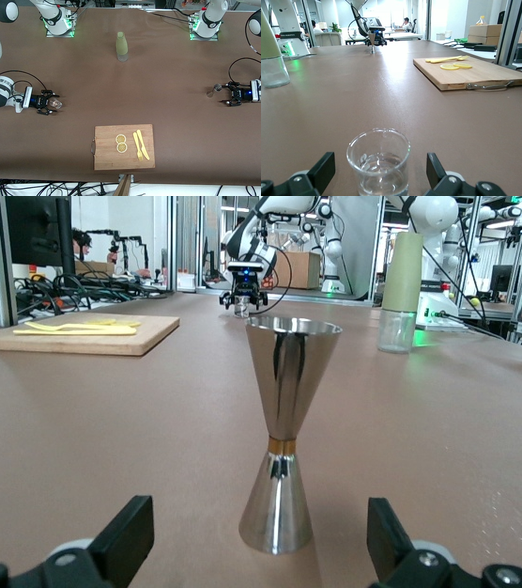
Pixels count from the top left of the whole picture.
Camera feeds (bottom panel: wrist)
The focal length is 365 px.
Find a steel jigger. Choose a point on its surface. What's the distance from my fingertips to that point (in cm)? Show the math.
Where the fingertips would meet: at (262, 504), depth ≈ 16.4 cm
Steel jigger: at (284, 429), depth ≈ 18.6 cm
Ahead = object depth − fingertip depth = 18.6 − 16.4 = 2.2 cm
Right of the fingertips ≈ 1.0 cm
Down from the fingertips ≈ -3.0 cm
Distance = √(ahead² + right² + down²) = √(2.2² + 1.0² + (-3.0)²) = 3.9 cm
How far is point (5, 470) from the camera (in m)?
0.236
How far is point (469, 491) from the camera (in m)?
0.254
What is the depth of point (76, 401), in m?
0.359
